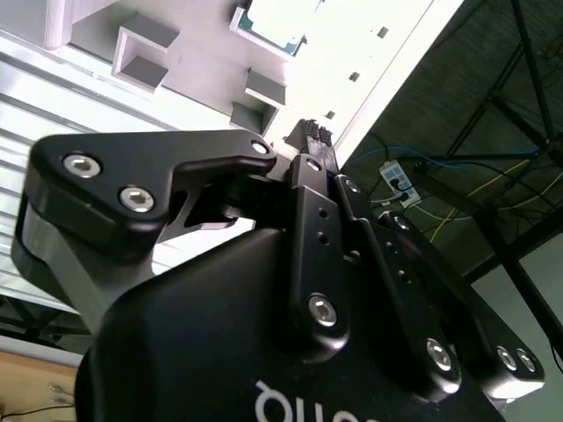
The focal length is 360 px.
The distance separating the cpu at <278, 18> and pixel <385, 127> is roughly 1045 millimetres.
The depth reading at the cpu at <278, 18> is 254 millimetres.
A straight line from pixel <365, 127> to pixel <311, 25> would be 105 millimetres long.
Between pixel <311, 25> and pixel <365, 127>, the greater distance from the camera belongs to pixel <365, 127>.
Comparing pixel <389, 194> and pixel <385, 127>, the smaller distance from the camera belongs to pixel <385, 127>.
